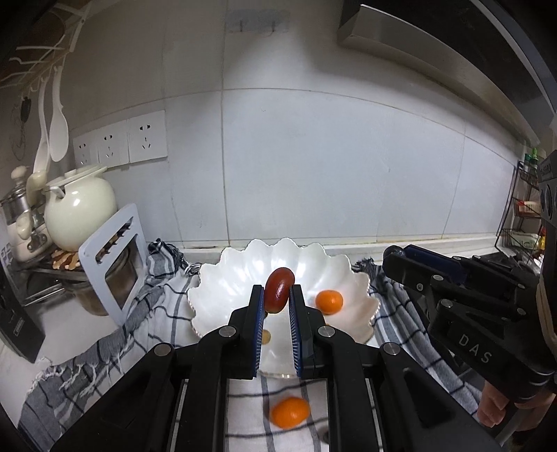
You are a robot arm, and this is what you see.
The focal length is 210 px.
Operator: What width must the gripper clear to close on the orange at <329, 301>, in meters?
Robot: About 0.045 meters.
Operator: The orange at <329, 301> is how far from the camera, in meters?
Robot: About 0.319 meters.
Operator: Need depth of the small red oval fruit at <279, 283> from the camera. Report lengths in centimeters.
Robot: About 12.2 centimeters.
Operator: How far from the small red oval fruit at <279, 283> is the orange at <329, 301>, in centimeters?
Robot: About 22.8 centimeters.
